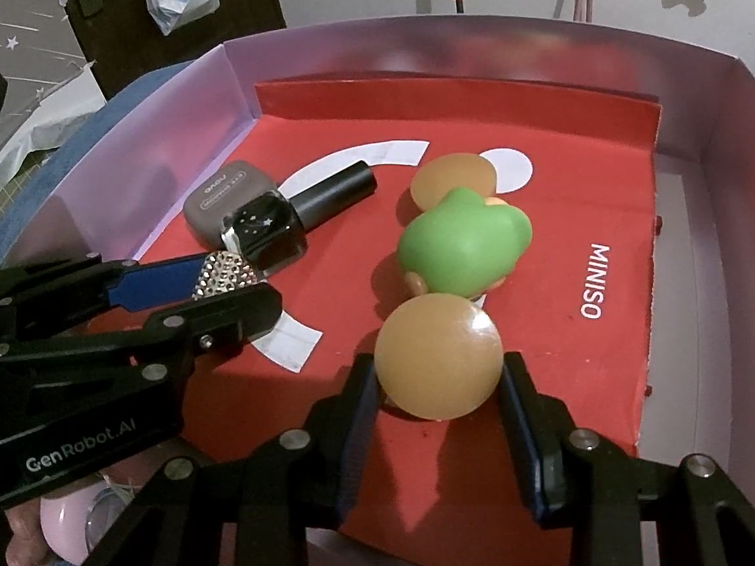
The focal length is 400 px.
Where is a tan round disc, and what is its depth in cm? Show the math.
Position in the image: (437, 347)
Endpoints: (374, 356), (503, 356)
Size in the image = 503 - 374 = 129 px
Actual size ~ 3.8 cm
Distance = focal length * actual size / size in the image = 400 * 3.8 / 129 = 11.8 cm
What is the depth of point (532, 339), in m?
0.136
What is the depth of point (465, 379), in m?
0.108
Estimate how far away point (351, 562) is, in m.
0.095
